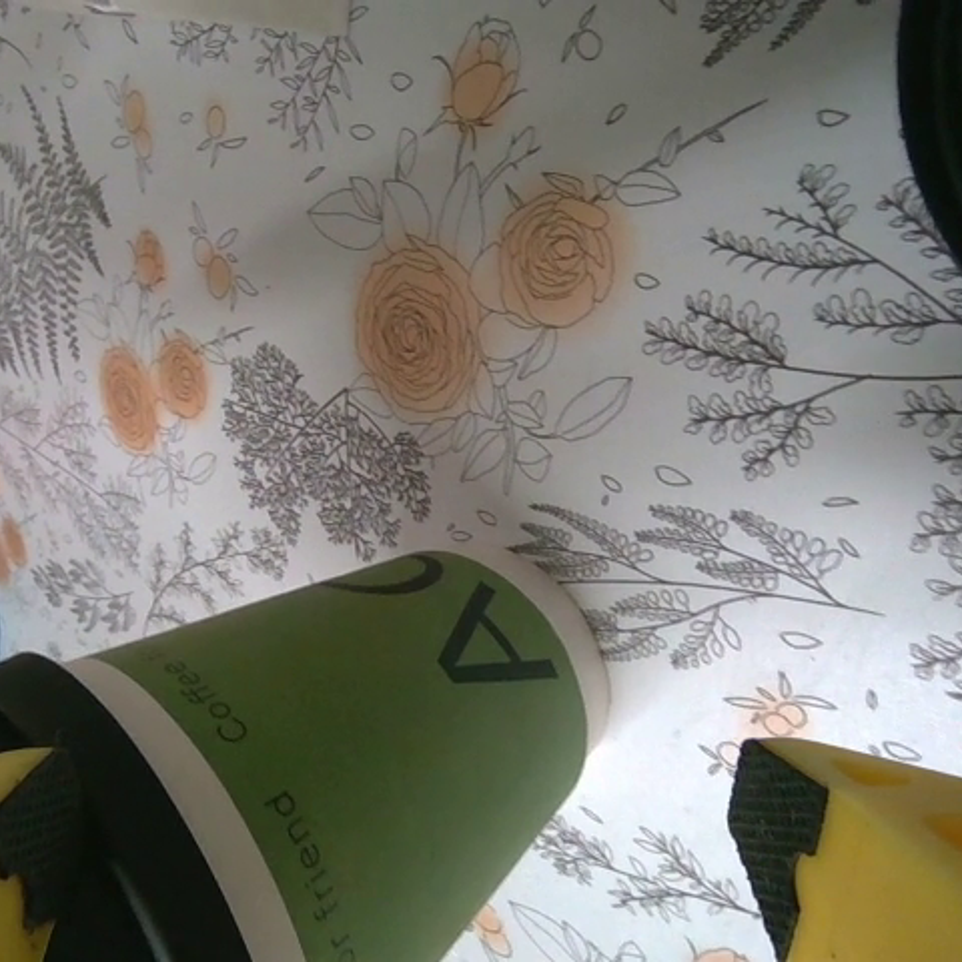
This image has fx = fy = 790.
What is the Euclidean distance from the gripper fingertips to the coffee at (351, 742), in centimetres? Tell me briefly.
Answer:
Distance from the fingertips to the coffee at (351, 742): 2.6 centimeters.
